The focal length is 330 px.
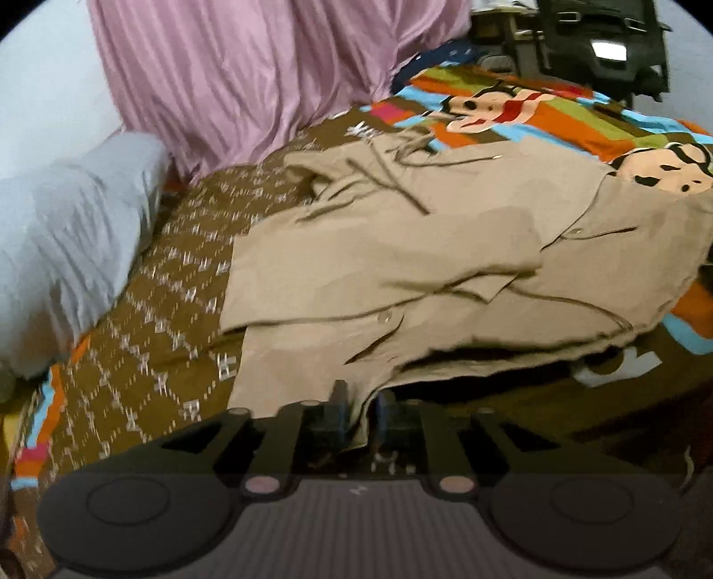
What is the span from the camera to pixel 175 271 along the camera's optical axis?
1.987 ft

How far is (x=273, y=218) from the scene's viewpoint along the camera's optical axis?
56.8 cm

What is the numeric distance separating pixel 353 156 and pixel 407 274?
34.6 centimetres

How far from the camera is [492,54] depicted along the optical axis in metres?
1.004

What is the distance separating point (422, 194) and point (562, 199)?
22.3 cm

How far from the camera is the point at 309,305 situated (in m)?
0.373

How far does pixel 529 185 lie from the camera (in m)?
0.422

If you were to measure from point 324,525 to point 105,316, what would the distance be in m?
0.800

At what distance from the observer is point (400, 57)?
1170 mm

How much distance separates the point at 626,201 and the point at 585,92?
0.541 meters

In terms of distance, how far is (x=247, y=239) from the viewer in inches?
21.35

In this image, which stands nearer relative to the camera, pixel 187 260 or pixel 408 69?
pixel 187 260

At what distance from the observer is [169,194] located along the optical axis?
42.69 inches

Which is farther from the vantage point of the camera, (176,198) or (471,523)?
(176,198)

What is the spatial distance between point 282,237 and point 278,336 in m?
0.224

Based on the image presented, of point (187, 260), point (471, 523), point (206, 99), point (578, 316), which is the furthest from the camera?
point (206, 99)

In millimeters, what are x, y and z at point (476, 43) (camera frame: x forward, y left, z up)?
(1073, -526, 1204)

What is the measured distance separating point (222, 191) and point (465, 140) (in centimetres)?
66.1

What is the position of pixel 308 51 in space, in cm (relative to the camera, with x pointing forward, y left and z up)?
(102.7, 20.9, 103.8)

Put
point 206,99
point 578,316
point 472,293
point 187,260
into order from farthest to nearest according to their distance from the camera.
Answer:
point 206,99 → point 187,260 → point 472,293 → point 578,316

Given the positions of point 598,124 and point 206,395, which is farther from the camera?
point 598,124

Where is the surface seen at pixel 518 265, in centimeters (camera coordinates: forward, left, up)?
(30.1, -15.8, 4.3)

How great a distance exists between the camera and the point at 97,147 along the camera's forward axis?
2.520 feet
